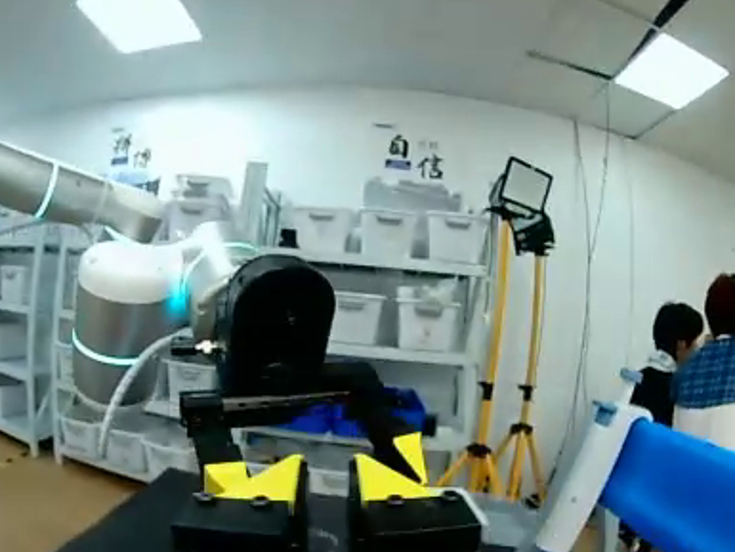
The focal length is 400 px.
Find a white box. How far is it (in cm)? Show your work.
Location: (357, 310)
Opposite edges: (355, 343), (360, 292)
Size in pixels = √((360 - 355)² + (343 - 292)²) = 51 px
Actual size ≈ 24.0 cm
Distance from the camera = focal length × actual size / size in pixels = 400 × 24.0 / 51 = 188.2 cm
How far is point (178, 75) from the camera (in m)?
2.334
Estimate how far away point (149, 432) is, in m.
2.037
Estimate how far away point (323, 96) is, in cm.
242.6
